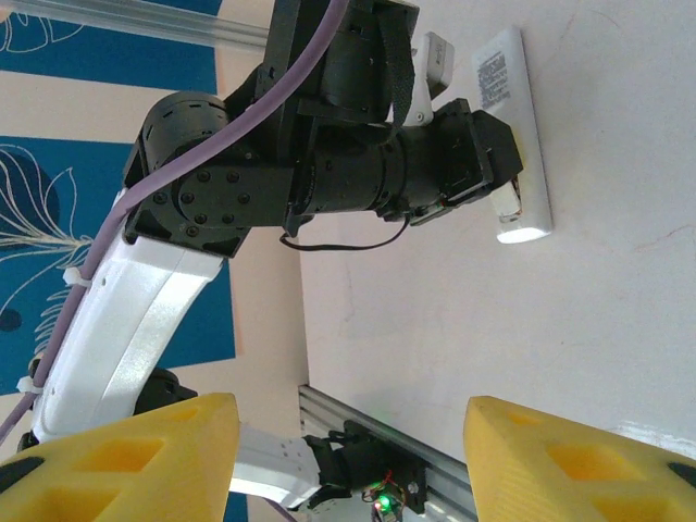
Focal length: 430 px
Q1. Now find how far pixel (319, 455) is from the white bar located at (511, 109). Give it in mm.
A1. I'd say 449 millimetres.

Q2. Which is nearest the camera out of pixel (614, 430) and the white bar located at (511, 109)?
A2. It's pixel (614, 430).

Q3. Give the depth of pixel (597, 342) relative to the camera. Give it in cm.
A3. Pixel (597, 342) sits about 32.1 centimetres away.

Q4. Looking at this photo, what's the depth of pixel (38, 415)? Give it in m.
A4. Somewhere near 0.272 metres.

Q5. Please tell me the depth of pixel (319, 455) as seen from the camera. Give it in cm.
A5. 53.8 centimetres.

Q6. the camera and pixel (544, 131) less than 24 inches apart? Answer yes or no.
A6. Yes.

